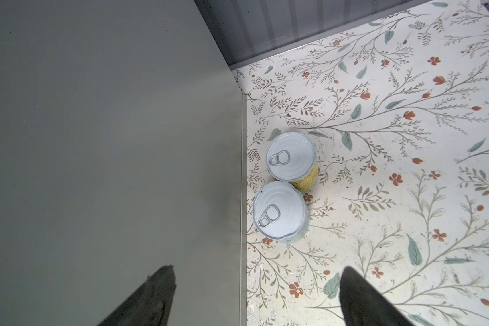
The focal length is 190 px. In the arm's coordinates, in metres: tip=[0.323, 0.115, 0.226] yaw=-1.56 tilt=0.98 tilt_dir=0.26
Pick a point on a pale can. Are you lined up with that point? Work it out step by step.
Pale can: pixel (280, 210)
Where the gripper would land, going straight down: (305, 272)
Offset right in the image ≈ -0.018 m
Offset up in the image ≈ 0.072 m
Image right, in the arm's axes = (cos(yaw), sin(yaw)) = (cos(-1.56), sin(-1.56)) = (0.011, -1.000)
Image up, in the arm's axes = (-sin(yaw), cos(yaw)) = (1.000, 0.011)
Move = offset right × image right + offset up × image up = -0.018 × (0.011, -1.000) + 0.072 × (1.000, 0.011) = (0.072, 0.019) m
Goal = tip + move = (0.323, 0.115) + (0.072, 0.019) = (0.395, 0.134) m
Length of the move = √(0.072² + 0.019²) = 0.074 m
Lined up (within 0.02 m)? 0.074 ≥ 0.02, so no
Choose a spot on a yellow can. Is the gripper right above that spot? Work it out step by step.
Yellow can: pixel (290, 156)
Where the gripper would land, going straight down: (305, 272)
Offset right in the image ≈ 0.003 m
Offset up in the image ≈ 0.145 m
Image right, in the arm's axes = (cos(yaw), sin(yaw)) = (cos(-1.56), sin(-1.56)) = (0.011, -1.000)
Image up, in the arm's axes = (-sin(yaw), cos(yaw)) = (1.000, 0.011)
Move = offset right × image right + offset up × image up = 0.003 × (0.011, -1.000) + 0.145 × (1.000, 0.011) = (0.145, -0.001) m
Goal = tip + move = (0.323, 0.115) + (0.145, -0.001) = (0.468, 0.114) m
Length of the move = √(0.145² + (-0.001)²) = 0.145 m
Lined up (within 0.02 m)? 0.145 ≥ 0.02, so no
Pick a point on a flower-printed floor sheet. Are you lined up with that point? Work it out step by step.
Flower-printed floor sheet: pixel (408, 149)
Where the gripper would land, going straight down: (305, 272)
Offset right in the image ≈ 0.173 m
Offset up in the image ≈ 0.154 m
Image right, in the arm's axes = (cos(yaw), sin(yaw)) = (cos(-1.56), sin(-1.56)) = (0.011, -1.000)
Image up, in the arm's axes = (-sin(yaw), cos(yaw)) = (1.000, 0.011)
Move = offset right × image right + offset up × image up = 0.173 × (0.011, -1.000) + 0.154 × (1.000, 0.011) = (0.156, -0.171) m
Goal = tip + move = (0.323, 0.115) + (0.156, -0.171) = (0.479, -0.056) m
Length of the move = √(0.156² + (-0.171)²) = 0.231 m
Lined up (within 0.02 m)? 0.231 ≥ 0.02, so no
